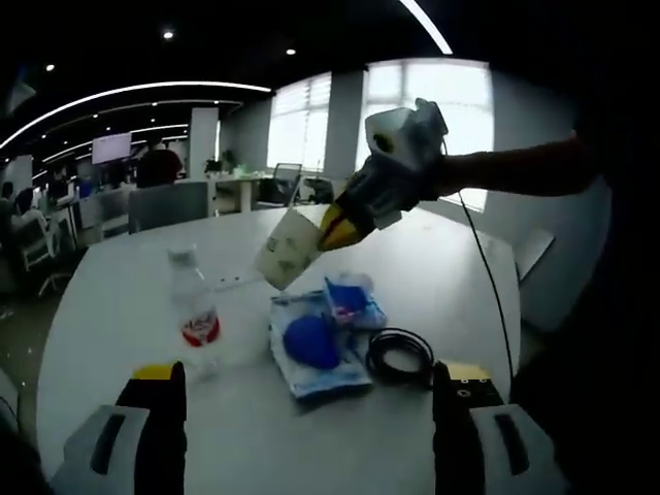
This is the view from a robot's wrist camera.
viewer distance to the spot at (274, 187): 2.79m.
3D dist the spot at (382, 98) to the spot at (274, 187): 1.88m.
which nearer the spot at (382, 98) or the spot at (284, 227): The spot at (284, 227).
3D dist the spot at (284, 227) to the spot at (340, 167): 2.97m.
